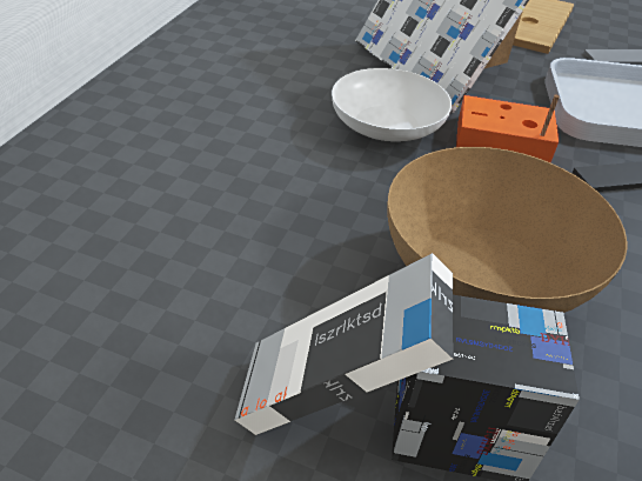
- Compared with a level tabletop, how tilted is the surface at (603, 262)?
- 66°
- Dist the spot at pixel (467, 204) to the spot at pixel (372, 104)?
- 0.179 metres
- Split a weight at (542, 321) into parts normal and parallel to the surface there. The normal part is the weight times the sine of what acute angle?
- 90°
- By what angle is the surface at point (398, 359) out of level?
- 90°
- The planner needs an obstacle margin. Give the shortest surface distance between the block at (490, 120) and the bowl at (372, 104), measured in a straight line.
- 0.012 metres
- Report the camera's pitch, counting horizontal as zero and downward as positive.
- 42°
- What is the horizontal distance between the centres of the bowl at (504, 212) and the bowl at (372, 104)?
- 0.204 metres
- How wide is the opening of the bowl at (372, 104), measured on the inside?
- 0.110 metres
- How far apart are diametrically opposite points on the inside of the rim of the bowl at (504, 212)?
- 0.156 metres
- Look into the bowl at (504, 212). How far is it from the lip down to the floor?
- 0.055 metres
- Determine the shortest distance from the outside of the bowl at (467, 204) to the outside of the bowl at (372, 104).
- 0.072 metres
